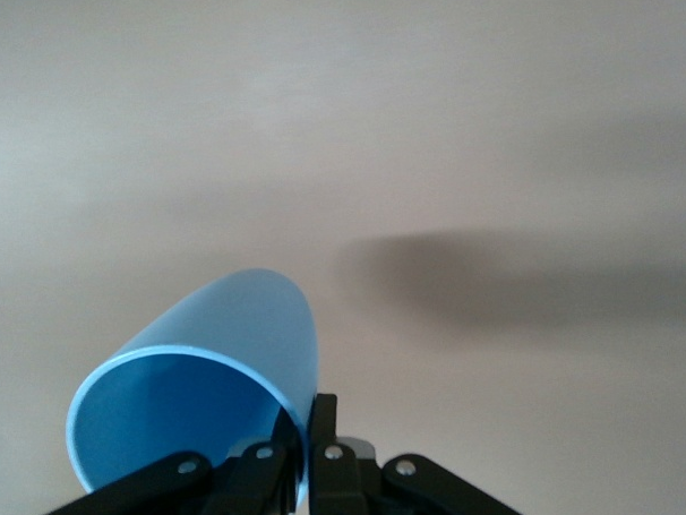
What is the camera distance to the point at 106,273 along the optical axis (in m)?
0.399

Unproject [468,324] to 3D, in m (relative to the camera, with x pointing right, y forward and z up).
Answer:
(0.084, 0.295, -0.045)

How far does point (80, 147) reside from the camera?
0.360m

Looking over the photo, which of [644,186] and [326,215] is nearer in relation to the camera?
[644,186]

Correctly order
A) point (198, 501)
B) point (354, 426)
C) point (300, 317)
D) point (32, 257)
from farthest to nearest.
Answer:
point (32, 257) → point (354, 426) → point (300, 317) → point (198, 501)

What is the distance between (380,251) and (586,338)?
0.141 metres

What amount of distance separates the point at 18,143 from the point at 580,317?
469mm

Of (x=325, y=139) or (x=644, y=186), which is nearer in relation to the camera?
(x=644, y=186)

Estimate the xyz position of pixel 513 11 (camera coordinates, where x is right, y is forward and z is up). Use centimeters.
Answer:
(9.0, 22.9, 12.9)

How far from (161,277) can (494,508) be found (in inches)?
13.47

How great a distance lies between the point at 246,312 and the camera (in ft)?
0.503

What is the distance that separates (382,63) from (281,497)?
234mm

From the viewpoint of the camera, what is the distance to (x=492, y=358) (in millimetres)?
297

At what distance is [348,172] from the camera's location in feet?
0.949

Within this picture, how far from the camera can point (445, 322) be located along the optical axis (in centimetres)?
30.0

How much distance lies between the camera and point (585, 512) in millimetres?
311

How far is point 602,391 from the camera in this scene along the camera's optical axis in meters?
0.278

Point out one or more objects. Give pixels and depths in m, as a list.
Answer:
- cup (204, 374): 0.207 m
